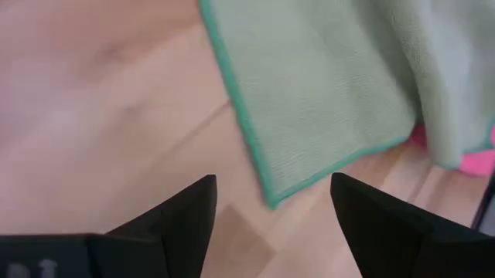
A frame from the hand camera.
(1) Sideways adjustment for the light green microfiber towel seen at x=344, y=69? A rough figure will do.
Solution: Right by 61mm
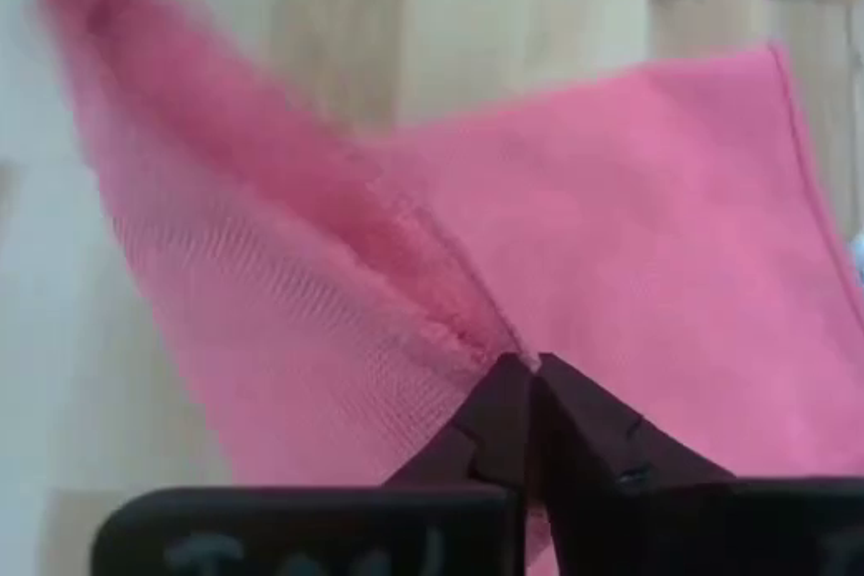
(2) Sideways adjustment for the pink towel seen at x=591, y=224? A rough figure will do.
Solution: Right by 28mm
